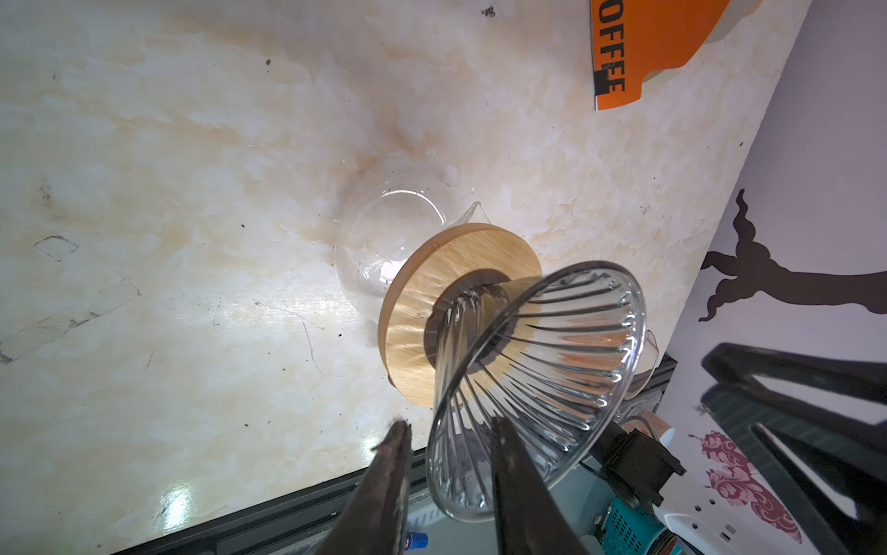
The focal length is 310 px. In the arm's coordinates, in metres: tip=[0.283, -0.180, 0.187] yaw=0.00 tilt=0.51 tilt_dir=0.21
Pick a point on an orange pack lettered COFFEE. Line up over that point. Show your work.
Orange pack lettered COFFEE: pixel (638, 43)
Spot straight below the gripper: (437, 428)
Error right in the picture ≈ 0.257 m
Error up in the picture ≈ 0.152 m
Picture right, in the arm's axes = (cos(yaw), sin(yaw)) = (cos(0.00), sin(0.00)) = (1.000, 0.000)
Picture up, in the arm's axes = (-sin(yaw), cos(yaw)) = (0.000, 1.000)
Move = error right × picture right + error up × picture up = 0.257 × (1.000, 0.000) + 0.152 × (0.000, 1.000) = (0.257, 0.152) m
Goal = tip + move = (0.283, -0.180) + (0.257, 0.152) = (0.540, -0.028) m
Length of the move = √(0.257² + 0.152²) = 0.299 m
Lined up already (within 0.02 m)? 0.299 ≥ 0.02, so no
